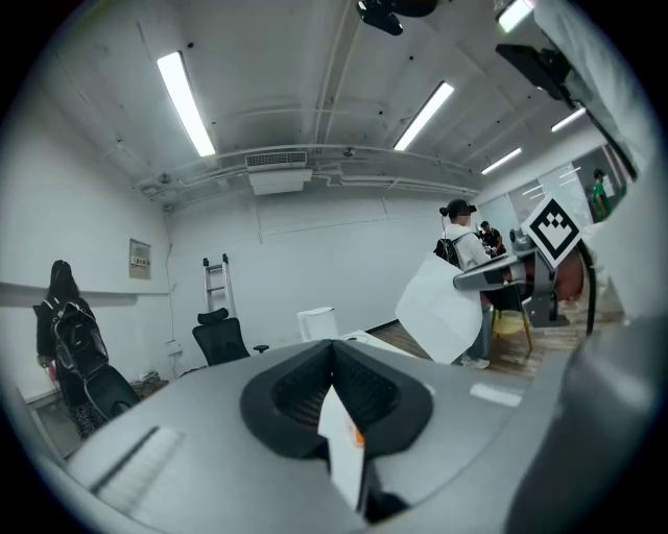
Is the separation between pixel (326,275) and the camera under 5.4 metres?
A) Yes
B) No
A)
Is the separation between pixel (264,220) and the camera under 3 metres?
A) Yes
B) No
A)
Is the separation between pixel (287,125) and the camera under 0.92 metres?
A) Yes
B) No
B)
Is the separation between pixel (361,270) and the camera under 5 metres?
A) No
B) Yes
B)
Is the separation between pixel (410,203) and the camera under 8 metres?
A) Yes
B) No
A)
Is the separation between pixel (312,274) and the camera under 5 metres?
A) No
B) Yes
B)
